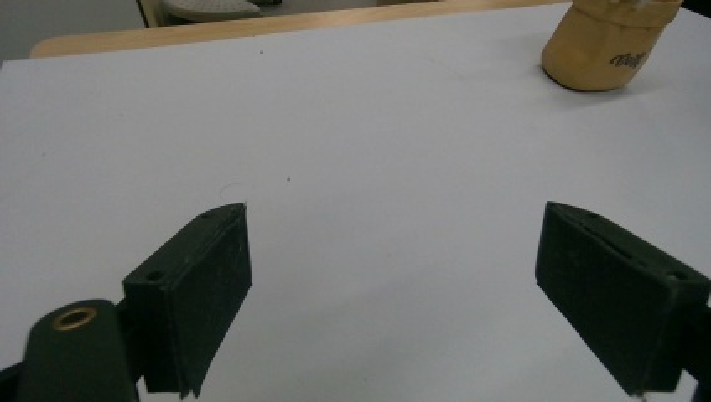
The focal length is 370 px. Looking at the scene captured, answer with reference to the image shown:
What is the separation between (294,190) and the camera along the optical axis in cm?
22.4

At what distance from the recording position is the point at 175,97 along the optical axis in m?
0.283

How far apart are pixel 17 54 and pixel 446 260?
1.441m

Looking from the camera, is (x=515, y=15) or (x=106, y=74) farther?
(x=515, y=15)

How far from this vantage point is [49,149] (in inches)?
9.24

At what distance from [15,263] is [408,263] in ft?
0.644

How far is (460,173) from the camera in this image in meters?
0.244

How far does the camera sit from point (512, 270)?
195 millimetres

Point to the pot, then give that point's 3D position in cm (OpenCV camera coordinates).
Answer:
[607, 46], at (20.8, -12.9, 29.8)

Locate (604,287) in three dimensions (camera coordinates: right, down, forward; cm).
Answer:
(5.3, 1.8, 7.7)

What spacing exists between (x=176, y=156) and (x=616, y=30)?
349 millimetres

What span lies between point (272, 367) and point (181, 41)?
0.367 m

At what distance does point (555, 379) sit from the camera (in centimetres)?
15.7

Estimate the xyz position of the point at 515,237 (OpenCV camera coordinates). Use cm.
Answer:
(9.2, 2.1, 21.0)

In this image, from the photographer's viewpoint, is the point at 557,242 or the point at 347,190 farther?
the point at 347,190

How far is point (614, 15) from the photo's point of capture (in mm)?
285

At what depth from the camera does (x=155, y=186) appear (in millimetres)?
219

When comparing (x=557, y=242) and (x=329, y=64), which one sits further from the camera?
(x=329, y=64)
